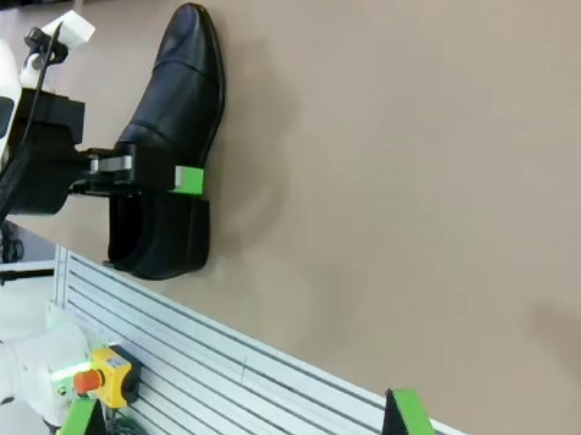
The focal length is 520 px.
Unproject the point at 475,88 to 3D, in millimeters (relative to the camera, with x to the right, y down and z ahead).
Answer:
(134, -94, 357)

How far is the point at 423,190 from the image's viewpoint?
0.384 metres

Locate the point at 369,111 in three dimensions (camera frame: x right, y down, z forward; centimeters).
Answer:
(6.4, -8.4, 40.8)

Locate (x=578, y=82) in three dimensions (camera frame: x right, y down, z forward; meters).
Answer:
(0.196, -0.093, 0.311)

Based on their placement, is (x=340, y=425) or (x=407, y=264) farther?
(x=340, y=425)

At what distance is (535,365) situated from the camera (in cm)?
33.3

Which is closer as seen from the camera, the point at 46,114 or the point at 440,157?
the point at 46,114

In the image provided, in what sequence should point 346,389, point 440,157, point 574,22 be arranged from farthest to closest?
1. point 346,389
2. point 440,157
3. point 574,22

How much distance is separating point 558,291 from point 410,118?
0.167m

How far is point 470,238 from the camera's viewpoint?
0.363 meters

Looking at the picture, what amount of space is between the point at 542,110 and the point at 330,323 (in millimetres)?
240

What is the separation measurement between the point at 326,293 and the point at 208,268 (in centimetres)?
14.1

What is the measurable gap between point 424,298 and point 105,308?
25.88 inches

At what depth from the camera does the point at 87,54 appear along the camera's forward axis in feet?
2.136

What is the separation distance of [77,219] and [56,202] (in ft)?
1.124

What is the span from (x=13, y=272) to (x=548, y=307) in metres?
1.181

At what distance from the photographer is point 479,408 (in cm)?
35.7

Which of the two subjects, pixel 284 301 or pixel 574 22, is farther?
pixel 284 301

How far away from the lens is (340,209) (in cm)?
42.7

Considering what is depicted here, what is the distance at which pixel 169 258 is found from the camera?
0.471 m

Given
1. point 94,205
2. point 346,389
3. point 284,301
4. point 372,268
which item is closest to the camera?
point 372,268

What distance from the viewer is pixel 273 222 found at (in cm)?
46.9

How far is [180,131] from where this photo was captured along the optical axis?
47.1 centimetres
